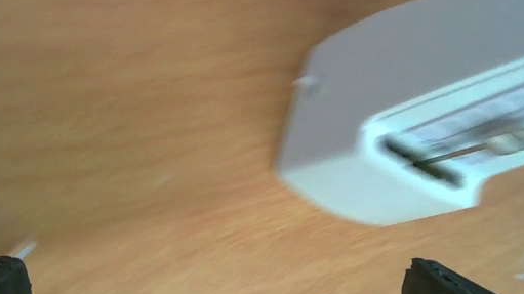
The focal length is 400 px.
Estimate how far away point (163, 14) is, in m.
0.236
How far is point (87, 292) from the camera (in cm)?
18.9
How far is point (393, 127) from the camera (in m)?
0.189
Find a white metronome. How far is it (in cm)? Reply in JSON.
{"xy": [417, 103], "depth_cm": 17.3}
